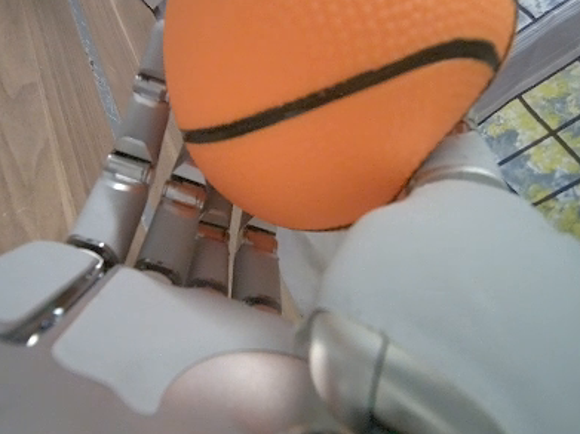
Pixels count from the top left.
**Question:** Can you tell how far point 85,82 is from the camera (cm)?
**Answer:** 29.5 centimeters

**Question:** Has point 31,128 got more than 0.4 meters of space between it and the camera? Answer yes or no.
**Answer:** no

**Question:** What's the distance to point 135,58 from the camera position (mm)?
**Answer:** 453 millimeters

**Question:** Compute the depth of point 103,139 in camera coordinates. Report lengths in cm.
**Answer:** 27.1 centimeters

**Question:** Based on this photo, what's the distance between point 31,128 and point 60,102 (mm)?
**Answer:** 52 millimeters

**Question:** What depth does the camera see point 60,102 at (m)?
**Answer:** 0.243 meters

